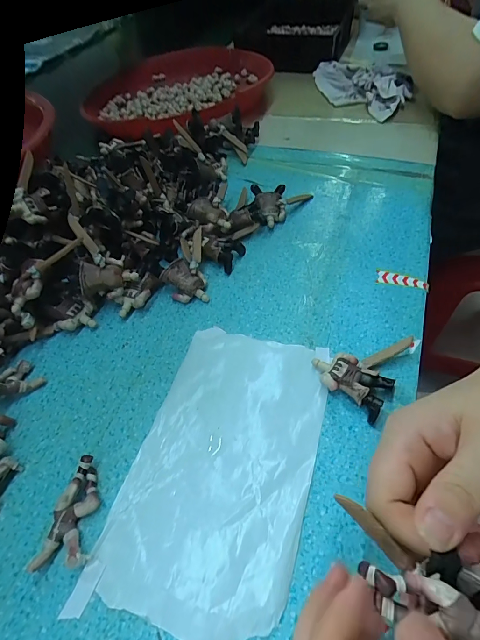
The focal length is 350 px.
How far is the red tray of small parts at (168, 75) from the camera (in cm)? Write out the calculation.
Edges: (81, 105), (273, 78)
Actual size ≈ 31.3 cm
Apparent size = √((273 - 81)² + (105 - 78)²) = 194 px
Distance = focal length × actual size / apparent size = 350 × 31.3 / 194 = 56.5 cm
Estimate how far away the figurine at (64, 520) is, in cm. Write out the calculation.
Edges: (87, 454), (33, 572)
Actual size ≈ 8.3 cm
Apparent size = √((87 - 33)² + (572 - 454)²) = 130 px
Distance = focal length × actual size / apparent size = 350 × 8.3 / 130 = 22.3 cm
